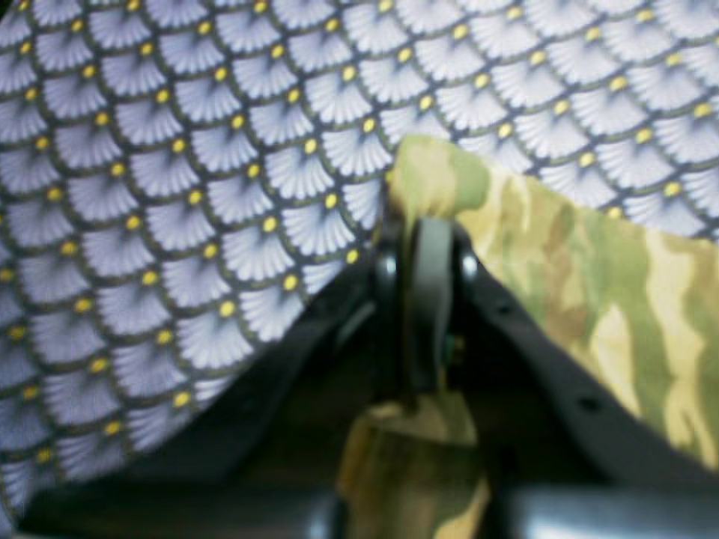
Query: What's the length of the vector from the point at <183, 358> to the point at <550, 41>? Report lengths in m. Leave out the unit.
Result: 0.218
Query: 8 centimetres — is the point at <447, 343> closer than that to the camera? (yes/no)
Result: no
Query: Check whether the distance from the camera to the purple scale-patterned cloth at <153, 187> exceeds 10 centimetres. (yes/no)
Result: yes
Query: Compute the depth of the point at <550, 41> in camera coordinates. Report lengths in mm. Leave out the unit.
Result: 184
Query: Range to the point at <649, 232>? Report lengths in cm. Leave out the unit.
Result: 14.9
